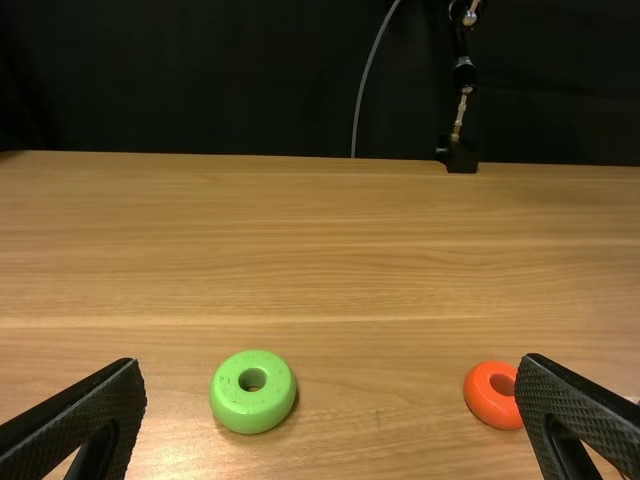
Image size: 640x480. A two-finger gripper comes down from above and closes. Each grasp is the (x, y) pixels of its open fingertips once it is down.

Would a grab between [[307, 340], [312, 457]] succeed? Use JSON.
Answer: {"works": false, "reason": "slips"}

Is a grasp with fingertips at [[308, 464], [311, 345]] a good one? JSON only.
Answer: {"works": false, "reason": "slips"}

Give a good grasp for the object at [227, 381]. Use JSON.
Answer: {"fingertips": [[192, 404], [310, 389]]}

